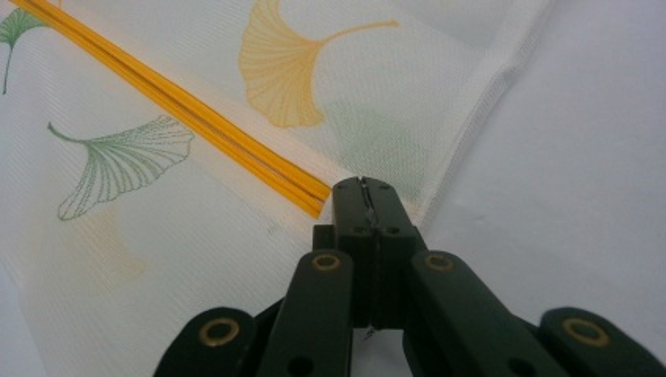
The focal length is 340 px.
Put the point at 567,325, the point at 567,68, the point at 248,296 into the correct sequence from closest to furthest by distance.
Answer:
1. the point at 567,325
2. the point at 248,296
3. the point at 567,68

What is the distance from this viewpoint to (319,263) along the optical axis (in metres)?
0.068

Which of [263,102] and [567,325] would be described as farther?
[263,102]

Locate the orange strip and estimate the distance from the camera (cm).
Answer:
(181,101), 13.1 cm

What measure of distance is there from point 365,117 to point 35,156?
0.442 feet

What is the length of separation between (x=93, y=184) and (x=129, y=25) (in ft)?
0.299

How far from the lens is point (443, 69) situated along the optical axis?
12.2 cm

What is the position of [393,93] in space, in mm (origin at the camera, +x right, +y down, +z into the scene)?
(19, -30, 109)

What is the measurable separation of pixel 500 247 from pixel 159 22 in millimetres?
176

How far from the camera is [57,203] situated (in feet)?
0.406

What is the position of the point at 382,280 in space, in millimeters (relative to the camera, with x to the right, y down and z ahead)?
(11, 20, 73)

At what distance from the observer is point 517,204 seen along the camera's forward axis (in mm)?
105

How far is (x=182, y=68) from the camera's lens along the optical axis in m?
0.148

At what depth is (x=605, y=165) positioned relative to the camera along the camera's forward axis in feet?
0.344

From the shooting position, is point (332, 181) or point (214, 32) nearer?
point (332, 181)

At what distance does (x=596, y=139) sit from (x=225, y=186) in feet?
0.392

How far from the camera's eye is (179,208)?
10.9cm

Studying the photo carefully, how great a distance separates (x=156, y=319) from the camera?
9.7 centimetres

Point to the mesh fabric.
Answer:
[439, 101]
